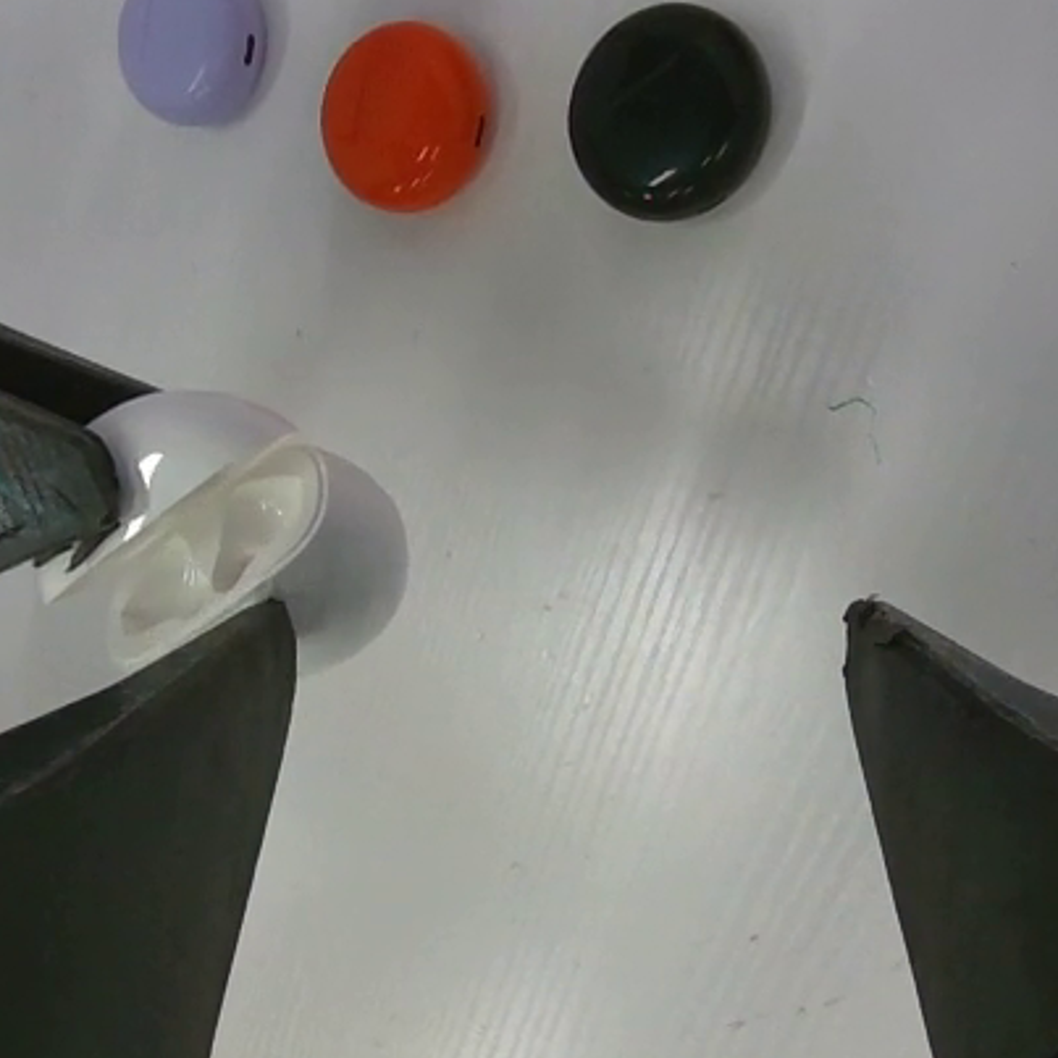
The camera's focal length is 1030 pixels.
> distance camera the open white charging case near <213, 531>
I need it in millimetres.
136mm.
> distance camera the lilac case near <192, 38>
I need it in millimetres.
296mm.
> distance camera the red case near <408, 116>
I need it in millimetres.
265mm.
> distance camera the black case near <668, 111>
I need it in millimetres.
234mm.
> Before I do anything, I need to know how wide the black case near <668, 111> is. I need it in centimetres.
4.7cm.
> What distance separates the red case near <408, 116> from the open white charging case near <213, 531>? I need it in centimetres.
16.6cm.
